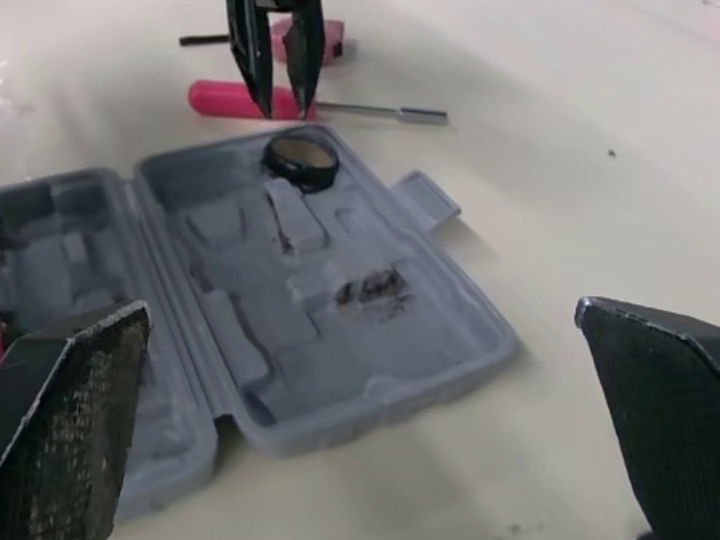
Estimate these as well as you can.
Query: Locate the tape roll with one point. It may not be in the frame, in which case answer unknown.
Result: [305, 157]
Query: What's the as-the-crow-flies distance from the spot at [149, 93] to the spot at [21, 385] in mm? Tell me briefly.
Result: Close to 415 mm.
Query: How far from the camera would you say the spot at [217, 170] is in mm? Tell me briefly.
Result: Around 352 mm.
